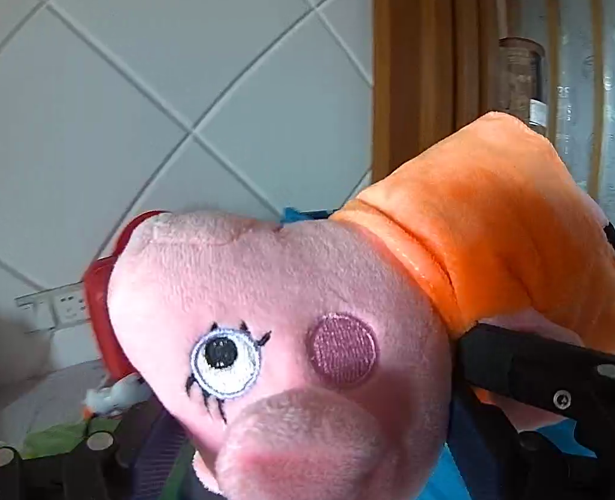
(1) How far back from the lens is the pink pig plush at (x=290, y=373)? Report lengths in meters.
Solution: 0.073 m
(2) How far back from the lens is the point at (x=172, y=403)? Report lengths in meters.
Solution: 0.076 m
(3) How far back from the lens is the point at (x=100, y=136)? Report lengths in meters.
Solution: 0.571 m
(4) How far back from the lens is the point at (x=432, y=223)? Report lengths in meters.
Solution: 0.096 m
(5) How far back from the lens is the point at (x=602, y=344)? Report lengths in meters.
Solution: 0.100 m
